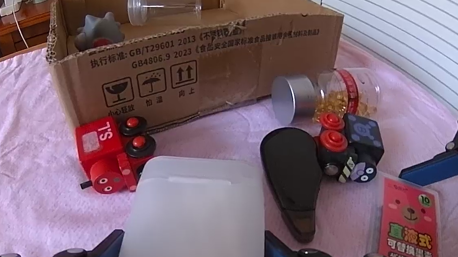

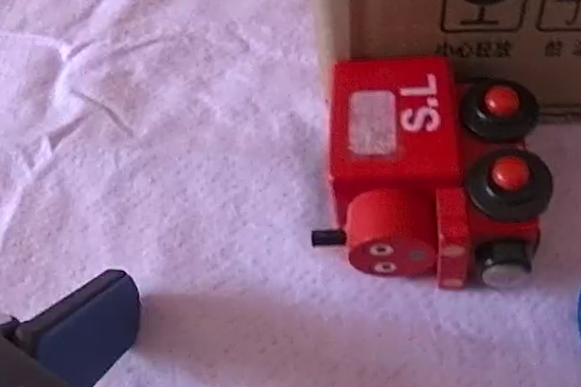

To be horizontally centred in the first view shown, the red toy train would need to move right.
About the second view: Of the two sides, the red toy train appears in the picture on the right.
